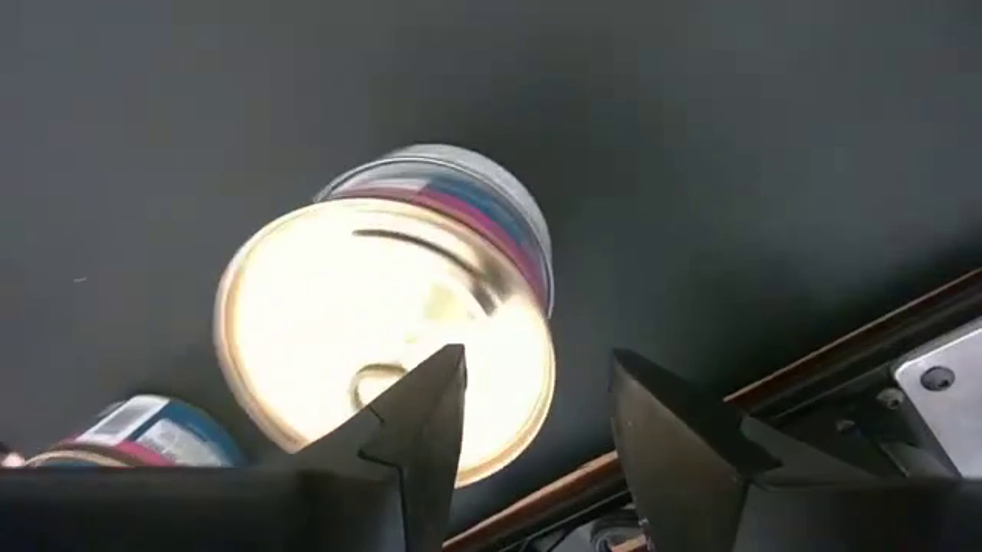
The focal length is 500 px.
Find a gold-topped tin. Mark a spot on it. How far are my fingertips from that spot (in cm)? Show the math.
Where the fingertips would meet: at (540, 362), depth ≈ 10.9 cm
Gold-topped tin: at (384, 345), depth ≈ 11.9 cm
Ahead = object depth - fingertip depth = 11.9 - 10.9 = 1.0 cm
Right of the fingertips ≈ -3.6 cm
Down from the fingertips ≈ -0.2 cm
Straight-line distance = √(ahead² + right² + down²) = √(1.0² + (-3.6)² + (-0.2)²) = 3.7 cm
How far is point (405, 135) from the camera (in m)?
0.17
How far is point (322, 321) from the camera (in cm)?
11.8
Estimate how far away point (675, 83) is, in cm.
15.5
